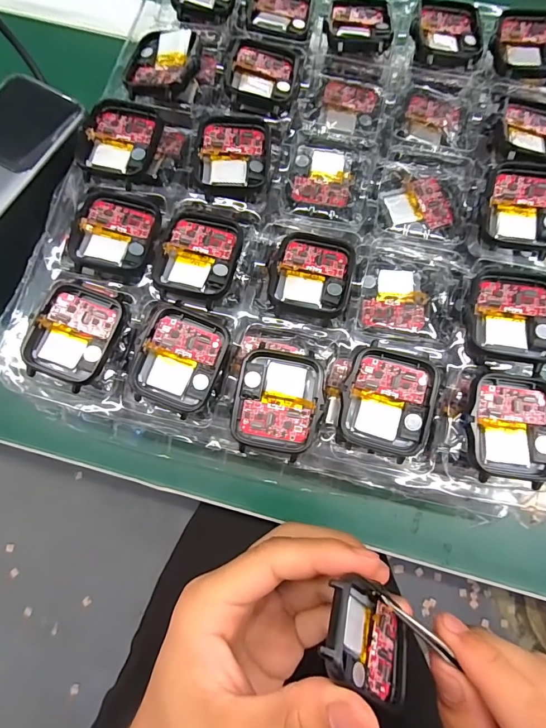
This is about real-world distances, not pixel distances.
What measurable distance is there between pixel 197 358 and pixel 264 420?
1.67 inches

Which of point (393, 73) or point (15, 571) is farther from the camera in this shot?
point (15, 571)

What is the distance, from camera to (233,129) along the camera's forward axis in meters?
0.200

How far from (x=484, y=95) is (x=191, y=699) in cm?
32.9

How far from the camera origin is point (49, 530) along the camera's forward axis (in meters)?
0.842

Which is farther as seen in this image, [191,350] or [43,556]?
[43,556]

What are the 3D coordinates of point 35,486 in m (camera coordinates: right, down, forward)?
(-0.529, 0.273, 0.860)

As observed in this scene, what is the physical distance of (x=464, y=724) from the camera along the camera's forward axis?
0.151 metres

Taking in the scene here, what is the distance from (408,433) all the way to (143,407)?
12.0 centimetres

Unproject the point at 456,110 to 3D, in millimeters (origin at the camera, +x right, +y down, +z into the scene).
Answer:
(106, -146, 223)

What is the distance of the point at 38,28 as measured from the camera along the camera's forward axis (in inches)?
11.71

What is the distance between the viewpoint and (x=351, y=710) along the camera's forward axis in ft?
0.411

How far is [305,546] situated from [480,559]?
0.360 feet

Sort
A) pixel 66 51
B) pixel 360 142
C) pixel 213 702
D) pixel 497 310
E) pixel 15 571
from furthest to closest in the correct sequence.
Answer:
pixel 15 571
pixel 66 51
pixel 360 142
pixel 497 310
pixel 213 702

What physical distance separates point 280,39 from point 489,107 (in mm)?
125

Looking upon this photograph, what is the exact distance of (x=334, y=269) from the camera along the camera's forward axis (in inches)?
7.39

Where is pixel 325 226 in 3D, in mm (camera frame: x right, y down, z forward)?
(27, -70, 198)

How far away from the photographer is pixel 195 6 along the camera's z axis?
22.7cm

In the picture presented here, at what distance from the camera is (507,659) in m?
0.153

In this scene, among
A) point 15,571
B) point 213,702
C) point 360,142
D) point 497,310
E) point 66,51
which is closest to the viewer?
point 213,702

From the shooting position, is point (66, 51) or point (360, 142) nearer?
point (360, 142)

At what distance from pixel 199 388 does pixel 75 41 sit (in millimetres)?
334

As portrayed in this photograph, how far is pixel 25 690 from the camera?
75.2 centimetres
